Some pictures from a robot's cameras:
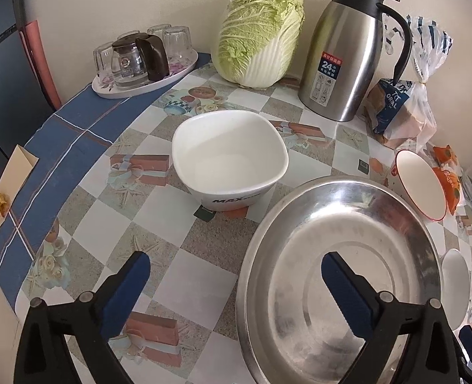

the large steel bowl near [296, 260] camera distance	0.169 m.
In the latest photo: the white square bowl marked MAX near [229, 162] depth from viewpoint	0.258 m.
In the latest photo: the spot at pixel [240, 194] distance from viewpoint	0.172 m.
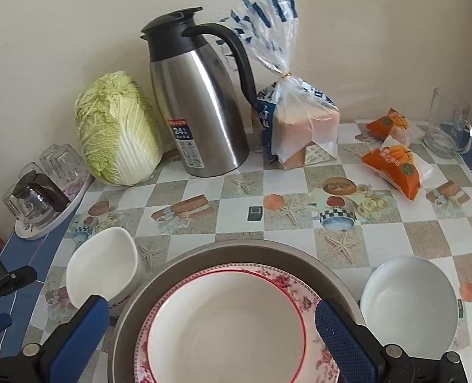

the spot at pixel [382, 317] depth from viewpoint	0.194 m.
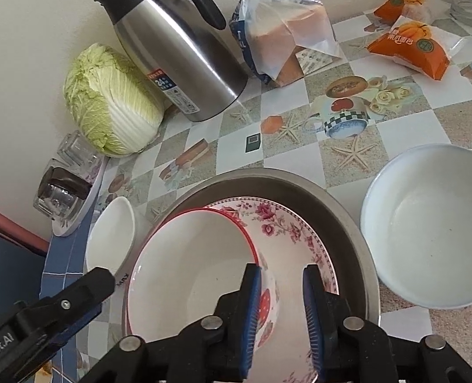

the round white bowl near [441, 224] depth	0.157 m.
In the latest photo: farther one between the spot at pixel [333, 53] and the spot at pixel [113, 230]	The spot at pixel [113, 230].
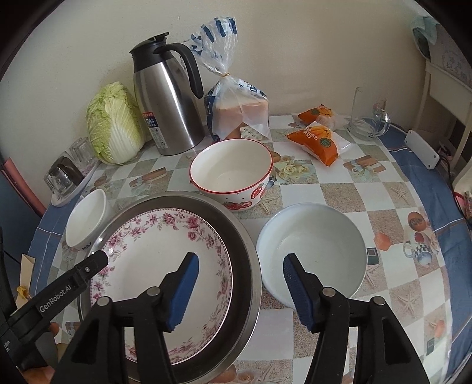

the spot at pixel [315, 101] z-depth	0.398 m.
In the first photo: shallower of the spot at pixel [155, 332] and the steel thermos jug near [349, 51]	The spot at pixel [155, 332].
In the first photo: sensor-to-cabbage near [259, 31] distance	0.237 m.
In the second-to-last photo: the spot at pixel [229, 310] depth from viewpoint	0.091 m.
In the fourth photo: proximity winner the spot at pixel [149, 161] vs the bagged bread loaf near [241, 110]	The bagged bread loaf near [241, 110].
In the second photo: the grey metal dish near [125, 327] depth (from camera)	0.197 m.
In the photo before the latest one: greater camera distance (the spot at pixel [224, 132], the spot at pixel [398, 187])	The spot at pixel [224, 132].
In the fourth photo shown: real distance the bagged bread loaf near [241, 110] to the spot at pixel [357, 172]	0.237 m.
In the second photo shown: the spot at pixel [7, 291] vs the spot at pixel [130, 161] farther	The spot at pixel [130, 161].
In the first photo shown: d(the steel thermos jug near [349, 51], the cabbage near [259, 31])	0.142 m.
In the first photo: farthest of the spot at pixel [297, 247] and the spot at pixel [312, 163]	The spot at pixel [312, 163].
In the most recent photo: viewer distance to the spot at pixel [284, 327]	0.161 m.
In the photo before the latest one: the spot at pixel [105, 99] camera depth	0.369 m.
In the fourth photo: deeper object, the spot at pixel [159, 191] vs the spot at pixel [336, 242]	The spot at pixel [159, 191].
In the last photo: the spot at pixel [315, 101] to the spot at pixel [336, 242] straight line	0.406 m.
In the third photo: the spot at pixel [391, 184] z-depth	0.166 m.
